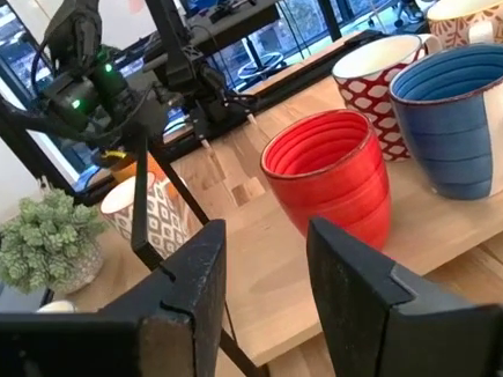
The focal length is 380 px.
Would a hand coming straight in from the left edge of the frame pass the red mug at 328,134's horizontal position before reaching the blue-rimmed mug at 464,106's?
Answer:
yes
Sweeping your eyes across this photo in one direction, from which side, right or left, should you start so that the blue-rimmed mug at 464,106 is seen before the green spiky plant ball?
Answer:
right
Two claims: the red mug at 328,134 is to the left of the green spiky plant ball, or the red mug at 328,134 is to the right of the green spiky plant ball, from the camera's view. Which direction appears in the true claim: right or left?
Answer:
right
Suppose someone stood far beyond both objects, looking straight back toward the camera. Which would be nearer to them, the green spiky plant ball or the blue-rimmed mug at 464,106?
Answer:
the green spiky plant ball
